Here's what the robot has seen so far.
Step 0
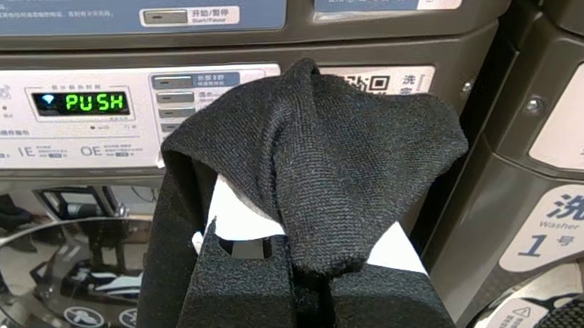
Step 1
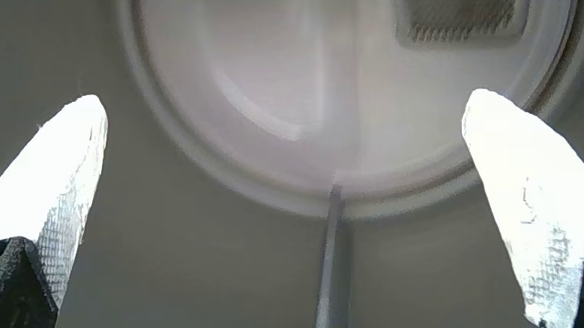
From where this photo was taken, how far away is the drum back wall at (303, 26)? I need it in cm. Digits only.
65.4
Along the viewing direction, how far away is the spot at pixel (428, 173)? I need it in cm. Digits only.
69.4
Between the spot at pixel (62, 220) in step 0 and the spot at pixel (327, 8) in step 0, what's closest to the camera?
spot at pixel (327, 8) in step 0
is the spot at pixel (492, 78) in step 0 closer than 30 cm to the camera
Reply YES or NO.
NO.
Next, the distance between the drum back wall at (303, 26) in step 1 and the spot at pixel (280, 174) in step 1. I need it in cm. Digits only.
21.3
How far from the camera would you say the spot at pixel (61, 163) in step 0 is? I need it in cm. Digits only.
39.1
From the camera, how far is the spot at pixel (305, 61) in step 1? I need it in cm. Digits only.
67.1
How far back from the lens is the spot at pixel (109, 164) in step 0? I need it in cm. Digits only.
39.8
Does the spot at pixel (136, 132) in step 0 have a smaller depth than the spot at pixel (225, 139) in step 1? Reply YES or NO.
YES.
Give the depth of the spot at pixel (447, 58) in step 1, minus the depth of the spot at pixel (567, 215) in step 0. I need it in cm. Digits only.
15.1
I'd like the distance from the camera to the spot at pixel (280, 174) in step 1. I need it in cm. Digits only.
71.4
